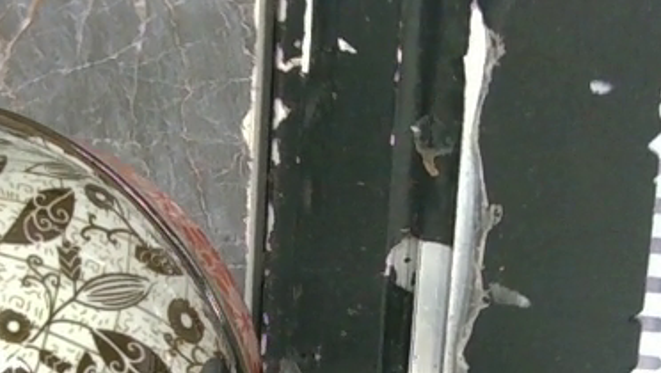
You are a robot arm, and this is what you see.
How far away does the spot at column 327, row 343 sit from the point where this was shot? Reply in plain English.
The camera is 242 millimeters from the spot at column 327, row 343.
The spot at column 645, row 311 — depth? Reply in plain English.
Somewhere near 219 millimeters.
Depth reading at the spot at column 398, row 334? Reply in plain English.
Around 237 millimeters.
